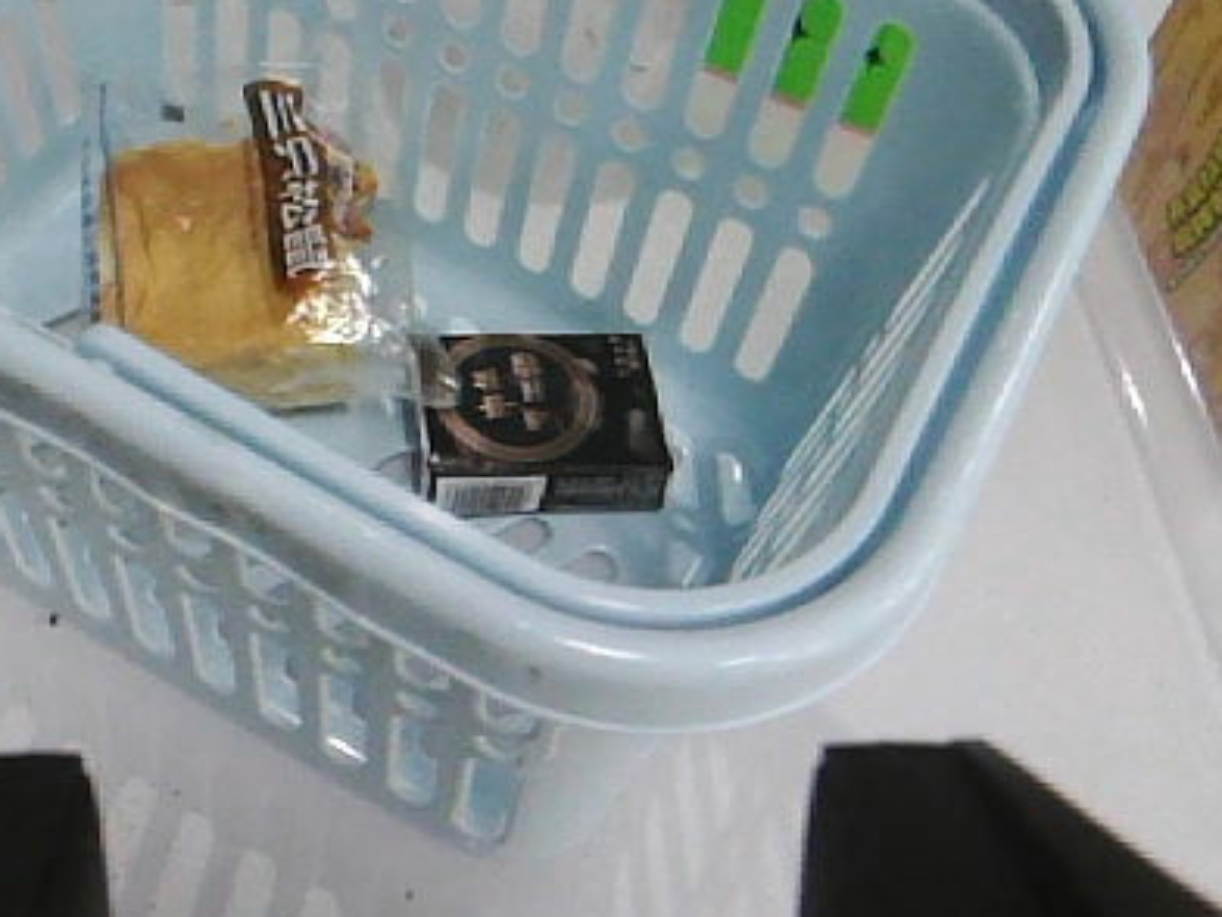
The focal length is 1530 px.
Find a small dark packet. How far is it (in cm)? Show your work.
Position in the image: (543, 419)
Edge pixels: (422, 425), (659, 425)
Size in the image = 659 - 422 = 237 px
Real size ≈ 6.9 cm
Depth = focal length · real size / size in the image = 1530 · 6.9 / 237 = 44.5 cm
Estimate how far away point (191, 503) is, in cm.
25.4
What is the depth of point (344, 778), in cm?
39.9
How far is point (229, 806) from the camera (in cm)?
40.5
